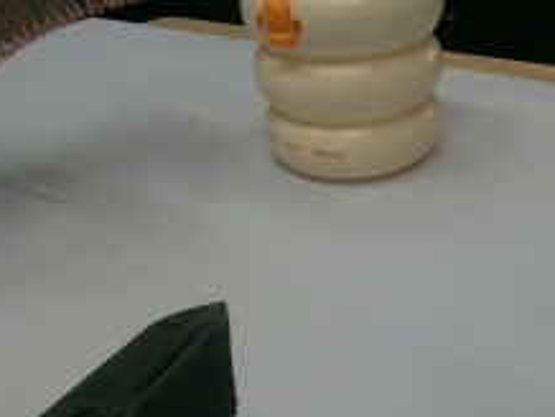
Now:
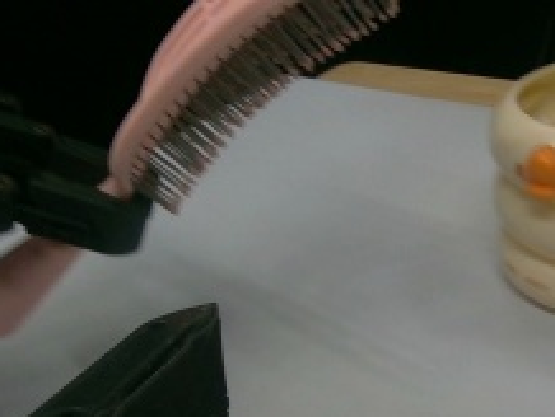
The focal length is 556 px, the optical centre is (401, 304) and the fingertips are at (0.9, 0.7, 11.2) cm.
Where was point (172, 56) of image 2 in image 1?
out of view
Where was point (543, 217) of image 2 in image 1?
[288, 71]
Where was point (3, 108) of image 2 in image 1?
out of view
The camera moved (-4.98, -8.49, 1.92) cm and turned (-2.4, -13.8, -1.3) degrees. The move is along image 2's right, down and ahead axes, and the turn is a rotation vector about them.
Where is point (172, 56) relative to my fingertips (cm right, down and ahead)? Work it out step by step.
Match in image 1: out of view, so can't triangulate
Depth by eye: about 17.2 cm
Right of the camera = (x - centre x) * depth / focal length = (172 - 401) * 17.2 / 556 = -7.1 cm
Down from the camera = (y - centre y) * depth / focal length = (56 - 304) * 17.2 / 556 = -7.7 cm
From the fingertips = (right, down, depth) - fingertips = (-7.1, -7.7, 17.2) - (0.9, 0.7, 11.2) = (-8.0, -8.4, 6.0) cm
Between the fingers? no
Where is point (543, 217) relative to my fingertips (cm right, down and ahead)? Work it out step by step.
Match in image 1: (288, 71)
Lens distortion: small
Without the rotation = (288, 71) rotated by (2.4, 13.8, 1.3) degrees = (428, 47)
Parallax in y = 47 - 217 = -170 px
Pixels from centre = 47 - 304 = -257 px
Depth = (focal length * move down - pixels from centre * move ahead) / parallax = (556 * (-8.49) - (-257) * 1.92) / (-170) = (-4720.44 - (-493.44)) / (-170) = -4227 / (-170) = 24.9 cm
Right of the camera = (x - centre x) * depth / focal length = (543 - 401) * 24.9 / 556 = 6.4 cm
Down from the camera = (y - centre y) * depth / focal length = (217 - 304) * 24.9 / 556 = -3.9 cm
From the fingertips = (right, down, depth) - fingertips = (6.4, -3.9, 24.9) - (0.9, 0.7, 11.2) = (5.5, -4.6, 13.7) cm
Between the fingers? no
